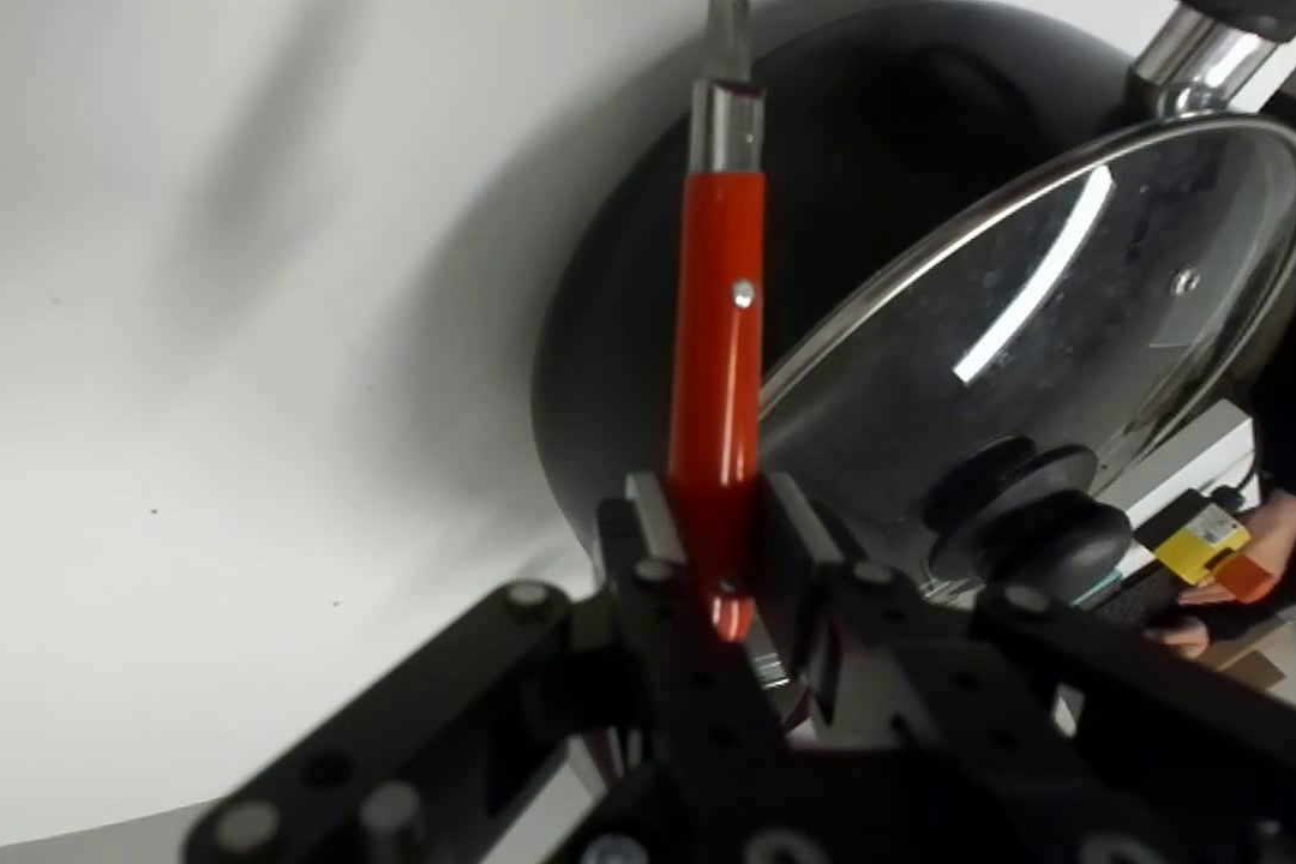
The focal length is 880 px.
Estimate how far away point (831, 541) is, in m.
0.140
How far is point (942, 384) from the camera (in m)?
0.246
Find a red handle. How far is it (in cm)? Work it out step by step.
Location: (720, 325)
Edges: (672, 404), (757, 407)
Span in the image = sqrt((757 - 672)^2 + (407 - 404)^2) = 85 px
True span ≈ 1.5 cm
Distance from the camera = focal length * true span / span in the image = 880 * 1.5 / 85 = 15.5 cm
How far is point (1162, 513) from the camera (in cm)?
79.2
